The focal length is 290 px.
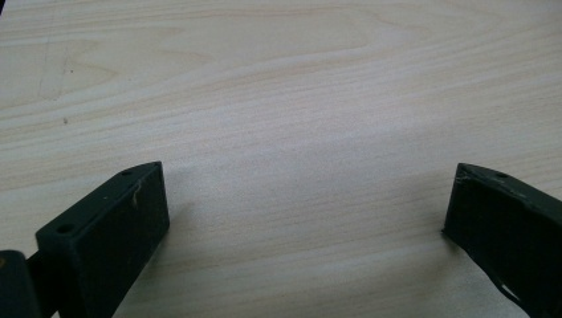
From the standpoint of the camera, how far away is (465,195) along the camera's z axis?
0.082m

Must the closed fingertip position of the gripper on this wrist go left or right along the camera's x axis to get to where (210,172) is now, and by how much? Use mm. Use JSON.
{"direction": "left", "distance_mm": 39}

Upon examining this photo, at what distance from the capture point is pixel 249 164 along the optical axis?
0.120m

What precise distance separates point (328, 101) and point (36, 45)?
0.488ft

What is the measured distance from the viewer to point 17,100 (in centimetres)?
13.2

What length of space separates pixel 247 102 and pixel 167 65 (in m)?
0.045

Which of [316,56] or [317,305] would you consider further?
[316,56]

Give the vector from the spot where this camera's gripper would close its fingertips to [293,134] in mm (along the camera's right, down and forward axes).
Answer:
(-4, -18, 11)

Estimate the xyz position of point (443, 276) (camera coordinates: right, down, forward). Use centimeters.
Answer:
(5.9, 4.3, 10.5)

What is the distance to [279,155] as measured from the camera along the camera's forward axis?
0.396ft

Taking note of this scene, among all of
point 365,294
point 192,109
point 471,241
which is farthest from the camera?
point 192,109

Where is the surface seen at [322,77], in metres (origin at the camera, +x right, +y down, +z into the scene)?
(0.019, -0.038, 0.135)

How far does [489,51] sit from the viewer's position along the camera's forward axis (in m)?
0.141

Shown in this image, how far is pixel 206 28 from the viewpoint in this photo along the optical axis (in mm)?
145

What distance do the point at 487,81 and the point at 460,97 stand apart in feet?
0.057

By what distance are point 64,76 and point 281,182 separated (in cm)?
11.7

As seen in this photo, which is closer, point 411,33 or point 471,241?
point 471,241

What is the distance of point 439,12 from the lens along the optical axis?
151 mm

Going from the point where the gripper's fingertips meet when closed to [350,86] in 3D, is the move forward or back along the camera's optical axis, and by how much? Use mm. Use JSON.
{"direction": "forward", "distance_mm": 19}

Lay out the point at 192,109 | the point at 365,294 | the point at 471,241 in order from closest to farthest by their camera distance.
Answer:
the point at 471,241 < the point at 365,294 < the point at 192,109

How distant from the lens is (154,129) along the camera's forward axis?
0.126 m

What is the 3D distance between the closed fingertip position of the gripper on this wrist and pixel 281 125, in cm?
2.7

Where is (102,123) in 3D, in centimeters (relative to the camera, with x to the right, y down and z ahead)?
(-7.9, -1.6, 12.7)

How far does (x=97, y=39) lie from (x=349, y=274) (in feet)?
0.532

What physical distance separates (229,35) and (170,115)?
2.02 inches

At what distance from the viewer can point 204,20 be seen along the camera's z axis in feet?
0.484

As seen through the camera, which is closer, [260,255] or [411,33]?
[260,255]
